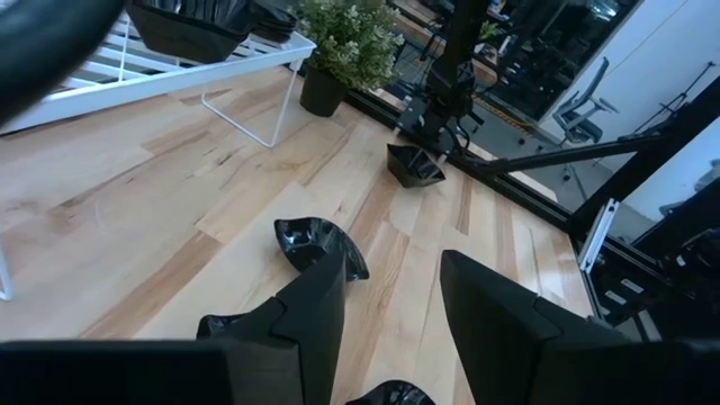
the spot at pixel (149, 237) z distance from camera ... 33.0 cm
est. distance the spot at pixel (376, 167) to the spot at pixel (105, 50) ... 40.6 cm
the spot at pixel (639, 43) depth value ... 333.2 cm
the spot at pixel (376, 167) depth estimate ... 60.2 cm
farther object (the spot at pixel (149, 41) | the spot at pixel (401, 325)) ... the spot at pixel (401, 325)
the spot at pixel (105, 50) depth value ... 25.3 cm
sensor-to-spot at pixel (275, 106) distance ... 60.6 cm
